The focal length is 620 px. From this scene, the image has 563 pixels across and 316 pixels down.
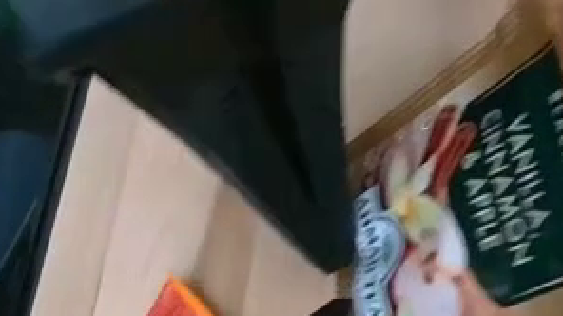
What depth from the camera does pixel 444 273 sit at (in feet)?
0.40

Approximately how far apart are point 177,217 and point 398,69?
9.4cm

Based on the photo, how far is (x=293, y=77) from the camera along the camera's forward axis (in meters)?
0.13

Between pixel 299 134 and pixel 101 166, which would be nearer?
pixel 299 134

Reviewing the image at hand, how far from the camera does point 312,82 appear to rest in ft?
0.44

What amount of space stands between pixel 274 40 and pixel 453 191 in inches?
1.88

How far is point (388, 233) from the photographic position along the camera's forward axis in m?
0.14

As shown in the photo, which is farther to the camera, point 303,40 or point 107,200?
point 107,200

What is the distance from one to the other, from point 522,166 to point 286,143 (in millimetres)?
53

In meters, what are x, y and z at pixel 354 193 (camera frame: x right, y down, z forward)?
(0.019, 0.009, 0.155)

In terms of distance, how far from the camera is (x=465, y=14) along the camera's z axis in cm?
15.0

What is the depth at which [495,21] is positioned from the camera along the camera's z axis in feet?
0.47

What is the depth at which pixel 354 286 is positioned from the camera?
0.473 feet

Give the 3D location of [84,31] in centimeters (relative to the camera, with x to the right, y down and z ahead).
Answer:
(-3.2, -2.1, 11.3)

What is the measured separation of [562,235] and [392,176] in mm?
49

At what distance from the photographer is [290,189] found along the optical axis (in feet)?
0.47

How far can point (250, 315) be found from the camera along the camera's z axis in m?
0.17

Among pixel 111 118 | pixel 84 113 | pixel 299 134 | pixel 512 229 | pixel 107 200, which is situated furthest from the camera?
pixel 84 113

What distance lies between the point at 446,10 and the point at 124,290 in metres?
0.14

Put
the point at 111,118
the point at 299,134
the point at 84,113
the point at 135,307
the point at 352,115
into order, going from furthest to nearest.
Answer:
the point at 84,113 > the point at 111,118 > the point at 135,307 > the point at 352,115 > the point at 299,134

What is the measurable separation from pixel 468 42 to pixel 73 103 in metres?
0.21

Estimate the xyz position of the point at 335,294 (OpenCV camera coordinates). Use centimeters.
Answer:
(1.3, 3.3, 15.0)

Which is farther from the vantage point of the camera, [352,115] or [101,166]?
[101,166]
